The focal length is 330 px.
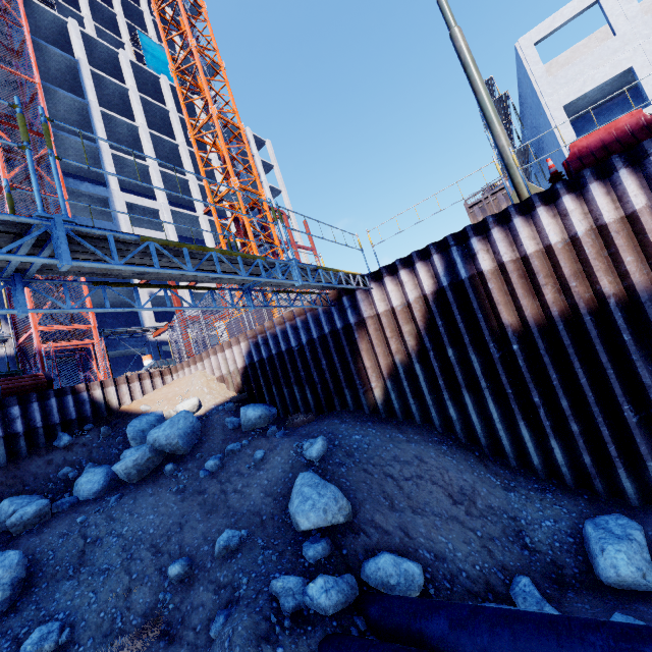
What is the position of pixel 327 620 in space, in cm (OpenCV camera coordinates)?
(2, 444, 491)

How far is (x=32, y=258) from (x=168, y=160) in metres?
38.1

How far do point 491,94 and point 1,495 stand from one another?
39.8m

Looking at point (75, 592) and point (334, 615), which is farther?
point (75, 592)

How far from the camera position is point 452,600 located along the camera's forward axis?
5.62 meters

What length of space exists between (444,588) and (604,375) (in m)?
5.49

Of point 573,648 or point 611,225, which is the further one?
point 611,225

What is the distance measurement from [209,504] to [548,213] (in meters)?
10.6

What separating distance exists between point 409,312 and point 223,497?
6.94m

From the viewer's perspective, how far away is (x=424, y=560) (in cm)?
612

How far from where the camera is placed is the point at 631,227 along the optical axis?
267 inches

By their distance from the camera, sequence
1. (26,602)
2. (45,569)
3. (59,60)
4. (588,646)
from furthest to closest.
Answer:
(59,60), (45,569), (26,602), (588,646)

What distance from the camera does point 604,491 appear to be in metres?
7.19

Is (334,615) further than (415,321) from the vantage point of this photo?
No

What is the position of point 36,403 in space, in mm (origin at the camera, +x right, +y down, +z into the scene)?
(-10113, 2719, 11375)

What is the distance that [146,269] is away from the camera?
406 centimetres

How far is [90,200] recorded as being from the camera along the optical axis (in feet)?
82.6

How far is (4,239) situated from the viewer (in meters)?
3.54

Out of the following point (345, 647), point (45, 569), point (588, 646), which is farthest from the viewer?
point (45, 569)

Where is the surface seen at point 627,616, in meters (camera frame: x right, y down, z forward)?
(4.38, 4.23, 4.74)

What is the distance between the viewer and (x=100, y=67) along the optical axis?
31.3 meters

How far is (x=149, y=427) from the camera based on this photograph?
11.3 meters

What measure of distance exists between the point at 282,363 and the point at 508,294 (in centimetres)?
762
